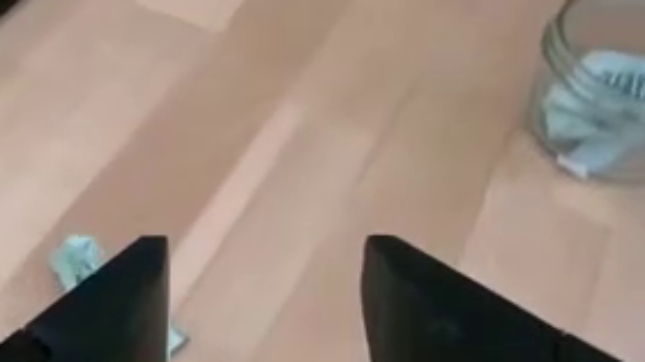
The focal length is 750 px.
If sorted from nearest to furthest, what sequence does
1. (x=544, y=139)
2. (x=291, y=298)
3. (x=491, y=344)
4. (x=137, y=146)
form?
(x=491, y=344)
(x=291, y=298)
(x=137, y=146)
(x=544, y=139)

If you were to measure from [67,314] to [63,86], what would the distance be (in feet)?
0.876

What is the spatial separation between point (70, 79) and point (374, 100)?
13.7 centimetres

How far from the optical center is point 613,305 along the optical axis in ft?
0.966

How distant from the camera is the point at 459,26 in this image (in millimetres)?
380

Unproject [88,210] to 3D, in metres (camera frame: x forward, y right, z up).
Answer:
(0.283, -0.092, -0.012)

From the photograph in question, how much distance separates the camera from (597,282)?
30.0cm

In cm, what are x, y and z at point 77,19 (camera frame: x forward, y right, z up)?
(34.7, -12.0, 7.9)

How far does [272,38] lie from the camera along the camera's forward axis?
1.172 feet

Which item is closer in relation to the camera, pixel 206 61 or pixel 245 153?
pixel 245 153

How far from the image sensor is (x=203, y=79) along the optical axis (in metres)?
0.335

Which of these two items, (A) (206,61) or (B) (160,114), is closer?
(B) (160,114)

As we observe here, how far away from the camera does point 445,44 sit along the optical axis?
0.370 metres

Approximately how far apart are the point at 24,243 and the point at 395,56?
190 mm

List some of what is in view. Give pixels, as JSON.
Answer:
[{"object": "clear glass cup", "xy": [643, 84]}]

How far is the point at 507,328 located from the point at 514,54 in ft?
1.013

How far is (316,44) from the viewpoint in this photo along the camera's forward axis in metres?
0.359

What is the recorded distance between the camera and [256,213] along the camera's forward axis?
0.295 meters
